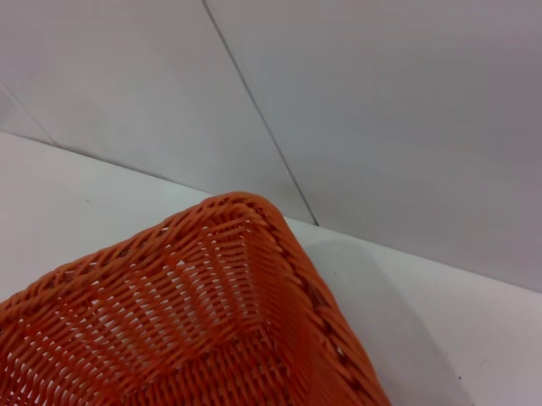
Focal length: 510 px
Is the camera more than 50 cm away from the spot at pixel (526, 159)?

no

Work out whether the spot at pixel (454, 123) or the spot at pixel (307, 223) is the more distant one.

the spot at pixel (307, 223)

How far is the spot at pixel (325, 113) from me, looking through this camera (cm)? Roughly is fine.

26 cm

Work out how far the spot at pixel (454, 123) is from the spot at pixel (446, 46). Give it in cm. Roughly is fine.

4 cm

Under 10 cm from the camera, the spot at pixel (373, 101)?

no

For this image, determine the depth of the spot at pixel (257, 121). Give it in cm. Roughly is fine.

31 cm

If I'm looking through this camera, how far away is the spot at pixel (446, 46) (cm)? Roughly is fine.

19 cm

